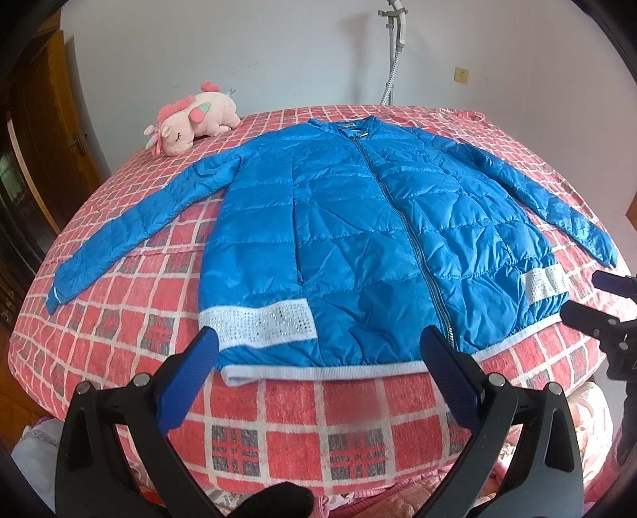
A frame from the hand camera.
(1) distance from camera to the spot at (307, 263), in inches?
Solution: 9.4 in
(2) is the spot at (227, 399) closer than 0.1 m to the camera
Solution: no
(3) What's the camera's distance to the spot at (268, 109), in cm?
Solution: 110.0 cm
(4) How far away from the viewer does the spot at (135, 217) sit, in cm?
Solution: 33.0 cm
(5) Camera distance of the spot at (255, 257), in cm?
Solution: 24.0 cm
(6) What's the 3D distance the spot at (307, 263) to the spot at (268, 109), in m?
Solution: 1.212 m
